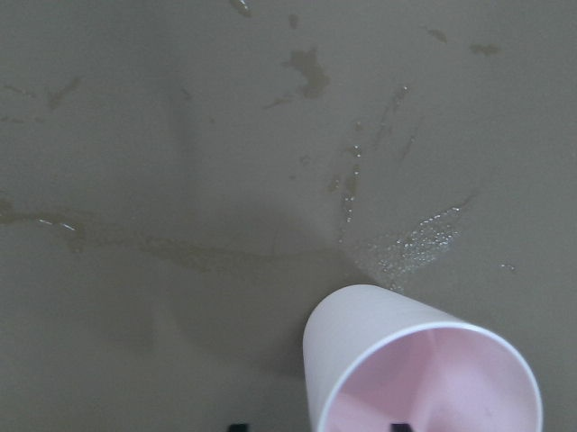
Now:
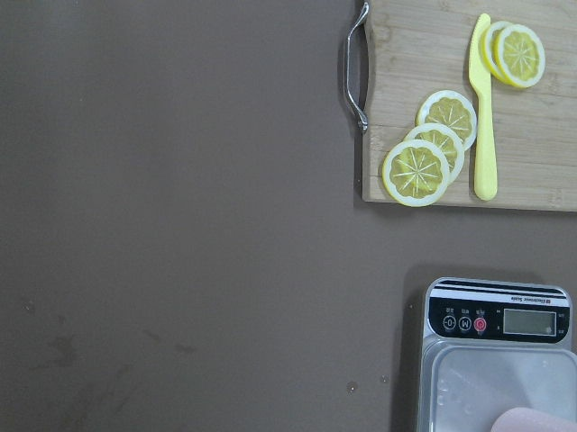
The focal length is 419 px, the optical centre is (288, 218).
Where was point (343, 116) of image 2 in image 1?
out of view
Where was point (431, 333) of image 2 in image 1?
out of view
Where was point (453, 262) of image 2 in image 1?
out of view
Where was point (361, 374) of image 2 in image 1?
out of view
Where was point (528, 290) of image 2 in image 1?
out of view
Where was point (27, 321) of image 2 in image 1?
[241, 30]
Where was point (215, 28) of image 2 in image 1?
out of view
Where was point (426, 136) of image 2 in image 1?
out of view
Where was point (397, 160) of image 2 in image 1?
out of view
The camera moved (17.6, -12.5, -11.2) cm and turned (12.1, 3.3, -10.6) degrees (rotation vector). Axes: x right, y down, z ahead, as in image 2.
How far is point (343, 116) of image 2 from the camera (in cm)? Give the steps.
In image 1: out of view, so can't triangulate
Depth ≈ 37.1 cm
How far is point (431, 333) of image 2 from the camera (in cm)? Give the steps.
In image 1: out of view, so can't triangulate
Depth ≈ 35.1 cm
